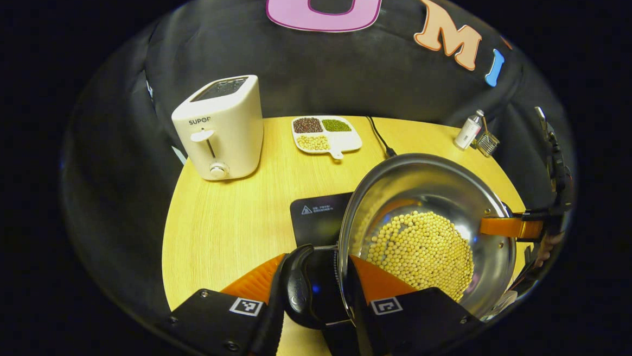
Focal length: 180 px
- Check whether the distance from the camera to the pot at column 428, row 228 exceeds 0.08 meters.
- Yep.
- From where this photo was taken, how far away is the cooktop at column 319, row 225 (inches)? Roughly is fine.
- 8 inches.
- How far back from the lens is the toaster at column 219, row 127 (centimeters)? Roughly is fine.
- 21 centimeters.
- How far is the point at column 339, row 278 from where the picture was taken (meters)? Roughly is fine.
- 0.10 meters.
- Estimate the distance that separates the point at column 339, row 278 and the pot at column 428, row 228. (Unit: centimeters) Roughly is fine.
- 17 centimeters.
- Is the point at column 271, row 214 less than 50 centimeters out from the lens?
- Yep.
